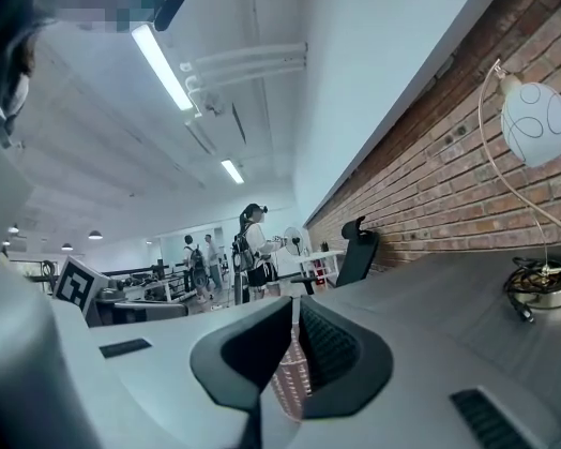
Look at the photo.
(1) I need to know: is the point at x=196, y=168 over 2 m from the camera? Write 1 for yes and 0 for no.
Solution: 1
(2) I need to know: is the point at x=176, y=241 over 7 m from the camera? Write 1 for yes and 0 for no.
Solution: 0
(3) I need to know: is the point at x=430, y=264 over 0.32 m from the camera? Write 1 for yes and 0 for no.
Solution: 1
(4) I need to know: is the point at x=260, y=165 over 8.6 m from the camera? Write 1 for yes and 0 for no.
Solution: 0
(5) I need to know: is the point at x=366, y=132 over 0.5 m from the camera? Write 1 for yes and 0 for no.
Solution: 1
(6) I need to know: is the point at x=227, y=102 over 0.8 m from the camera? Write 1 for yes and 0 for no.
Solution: 1
